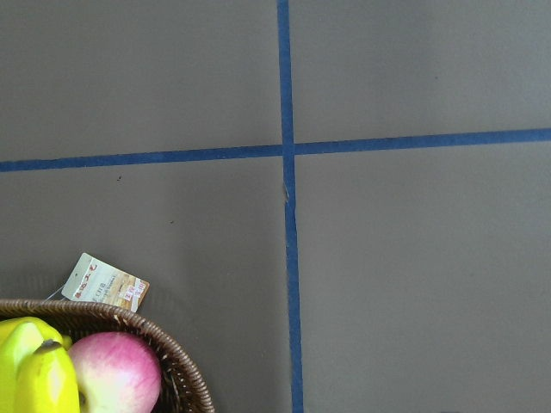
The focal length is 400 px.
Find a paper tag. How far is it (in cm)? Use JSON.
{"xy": [106, 285], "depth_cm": 36.5}
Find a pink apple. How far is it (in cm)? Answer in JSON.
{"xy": [116, 374], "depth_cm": 29.9}
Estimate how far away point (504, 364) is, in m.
0.333
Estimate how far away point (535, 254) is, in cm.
32.7
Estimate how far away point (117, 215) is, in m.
0.374
